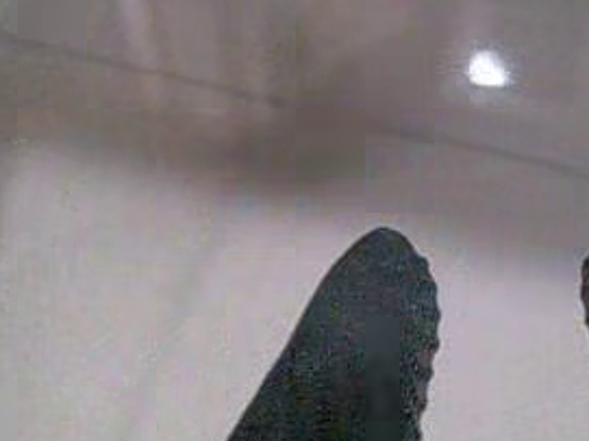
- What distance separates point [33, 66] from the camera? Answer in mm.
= 912
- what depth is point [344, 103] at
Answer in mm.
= 867
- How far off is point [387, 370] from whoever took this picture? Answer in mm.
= 76
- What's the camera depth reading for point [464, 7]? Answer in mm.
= 922
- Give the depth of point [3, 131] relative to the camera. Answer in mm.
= 874
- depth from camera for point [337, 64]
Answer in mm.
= 892
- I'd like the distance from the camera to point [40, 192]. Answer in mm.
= 837
